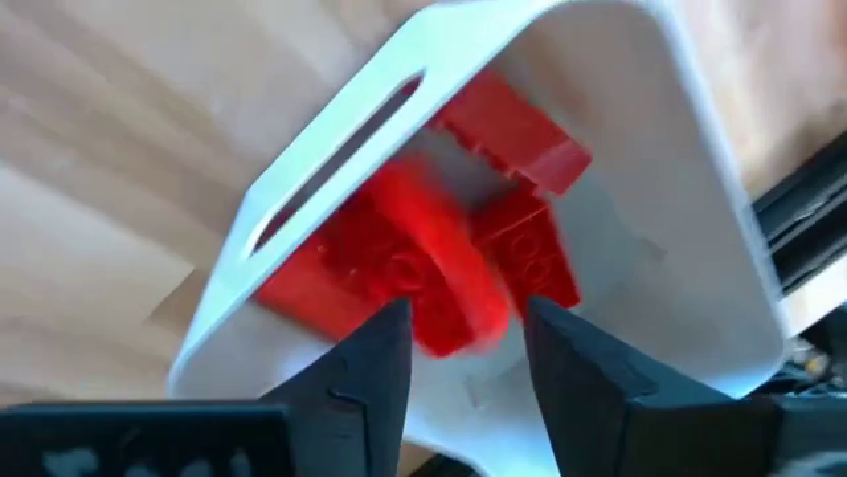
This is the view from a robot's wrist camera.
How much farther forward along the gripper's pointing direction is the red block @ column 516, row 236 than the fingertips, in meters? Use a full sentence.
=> In the pointing direction, the distance still to close between the jaws and the red block @ column 516, row 236 is 0.066 m.
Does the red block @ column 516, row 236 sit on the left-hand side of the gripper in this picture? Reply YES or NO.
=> NO
